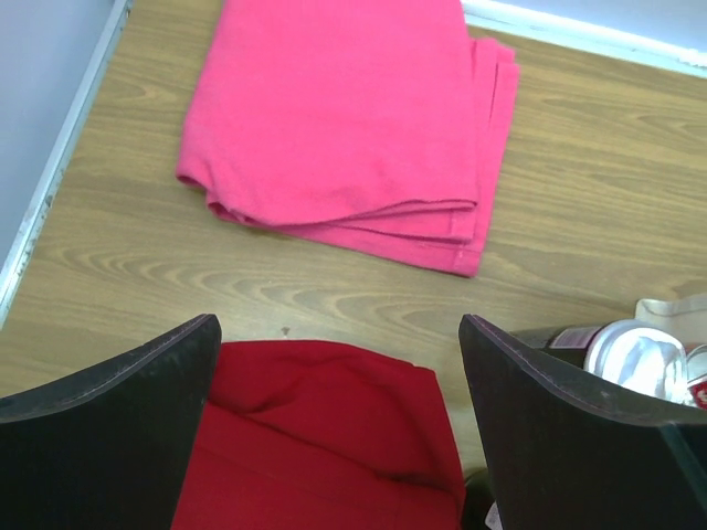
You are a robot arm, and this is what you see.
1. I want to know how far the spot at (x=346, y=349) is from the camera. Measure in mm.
324 mm
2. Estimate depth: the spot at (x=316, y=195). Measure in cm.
35.3 cm
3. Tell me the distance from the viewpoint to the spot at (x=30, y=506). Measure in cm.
6.6 cm
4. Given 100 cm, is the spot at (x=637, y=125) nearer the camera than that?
Yes
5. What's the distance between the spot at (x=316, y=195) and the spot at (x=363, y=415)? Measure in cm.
17.6 cm
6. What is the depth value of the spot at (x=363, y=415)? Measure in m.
0.322 m
